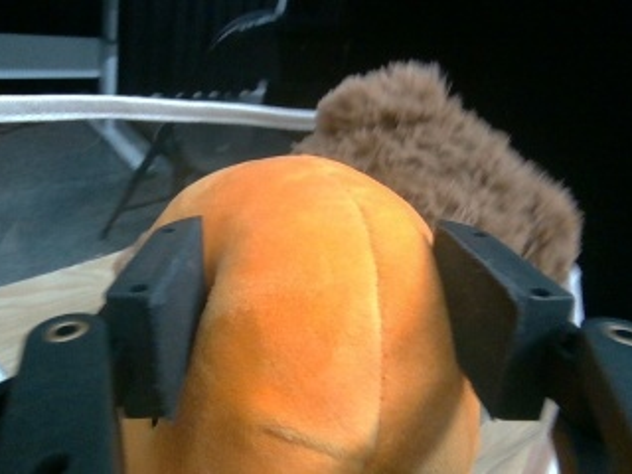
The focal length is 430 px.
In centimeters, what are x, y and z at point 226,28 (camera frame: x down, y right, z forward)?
(-38.0, -16.5, 76.9)

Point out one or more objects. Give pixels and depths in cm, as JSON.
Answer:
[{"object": "brown fur", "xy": [453, 149], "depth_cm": 19.3}, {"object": "bag", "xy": [58, 109], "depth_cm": 16.1}]

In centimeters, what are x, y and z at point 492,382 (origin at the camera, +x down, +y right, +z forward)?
(2.6, 3.2, 8.0)

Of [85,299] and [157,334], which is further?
[85,299]

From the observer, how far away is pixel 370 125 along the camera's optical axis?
196 mm

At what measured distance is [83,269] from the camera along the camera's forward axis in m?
0.374

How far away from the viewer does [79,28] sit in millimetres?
1548

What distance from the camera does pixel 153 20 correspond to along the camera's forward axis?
6.136 ft

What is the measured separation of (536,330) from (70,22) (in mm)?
1912

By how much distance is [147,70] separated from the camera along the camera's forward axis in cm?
199.3

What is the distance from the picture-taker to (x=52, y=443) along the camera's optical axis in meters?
0.047

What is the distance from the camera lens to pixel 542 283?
79 millimetres

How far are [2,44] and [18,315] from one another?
1.494 metres

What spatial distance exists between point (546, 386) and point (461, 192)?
0.392 feet

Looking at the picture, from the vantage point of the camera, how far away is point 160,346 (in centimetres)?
7.0

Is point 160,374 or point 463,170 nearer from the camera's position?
point 160,374

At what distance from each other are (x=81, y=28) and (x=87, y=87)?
280 mm

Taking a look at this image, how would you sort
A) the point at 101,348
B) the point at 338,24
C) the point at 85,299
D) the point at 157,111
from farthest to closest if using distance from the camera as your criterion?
the point at 338,24, the point at 85,299, the point at 157,111, the point at 101,348
